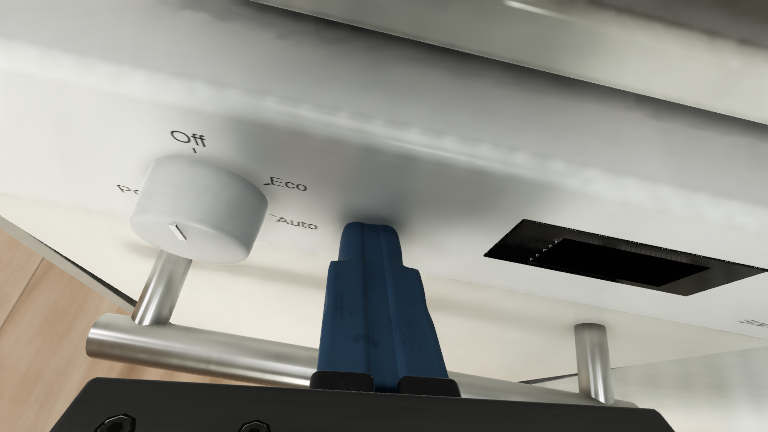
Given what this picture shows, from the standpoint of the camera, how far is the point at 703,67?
0.108m

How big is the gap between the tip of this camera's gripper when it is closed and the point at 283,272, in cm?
9.5

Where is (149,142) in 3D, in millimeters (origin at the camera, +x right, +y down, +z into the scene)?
(-71, -22, 120)

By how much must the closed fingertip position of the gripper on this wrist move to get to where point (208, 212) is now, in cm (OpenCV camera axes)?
(-4.6, -1.6, -3.4)

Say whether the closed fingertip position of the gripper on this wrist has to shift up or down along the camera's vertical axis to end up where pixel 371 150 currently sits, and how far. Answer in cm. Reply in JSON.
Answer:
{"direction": "up", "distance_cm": 3.3}

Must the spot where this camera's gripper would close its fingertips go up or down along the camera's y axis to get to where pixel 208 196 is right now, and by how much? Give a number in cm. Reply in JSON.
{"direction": "up", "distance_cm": 2.1}

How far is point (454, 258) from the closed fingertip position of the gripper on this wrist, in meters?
0.039

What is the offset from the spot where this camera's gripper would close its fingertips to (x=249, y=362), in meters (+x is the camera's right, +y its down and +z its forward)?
(-0.058, 0.056, 0.039)

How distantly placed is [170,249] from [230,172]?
1.51 inches

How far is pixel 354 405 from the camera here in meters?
0.061

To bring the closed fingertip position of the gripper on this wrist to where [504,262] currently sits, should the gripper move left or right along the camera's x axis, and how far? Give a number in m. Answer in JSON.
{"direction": "right", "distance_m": 0.057}

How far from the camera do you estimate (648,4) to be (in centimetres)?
10.5

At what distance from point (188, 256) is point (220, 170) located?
0.039 metres

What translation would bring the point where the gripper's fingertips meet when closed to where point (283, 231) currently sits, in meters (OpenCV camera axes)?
(-0.035, -0.009, 0.014)

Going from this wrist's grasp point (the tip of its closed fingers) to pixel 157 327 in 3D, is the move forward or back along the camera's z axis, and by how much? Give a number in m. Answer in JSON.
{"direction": "forward", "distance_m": 0.042}

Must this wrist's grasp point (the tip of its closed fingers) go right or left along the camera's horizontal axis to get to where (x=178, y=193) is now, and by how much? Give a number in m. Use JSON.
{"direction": "left", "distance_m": 0.054}

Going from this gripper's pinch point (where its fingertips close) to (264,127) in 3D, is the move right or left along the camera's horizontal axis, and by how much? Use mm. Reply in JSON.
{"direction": "left", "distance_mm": 25}

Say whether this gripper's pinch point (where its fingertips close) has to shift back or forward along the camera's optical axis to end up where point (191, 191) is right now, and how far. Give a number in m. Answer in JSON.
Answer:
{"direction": "back", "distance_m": 0.034}

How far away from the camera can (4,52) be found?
97 millimetres

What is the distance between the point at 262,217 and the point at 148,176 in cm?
3.7
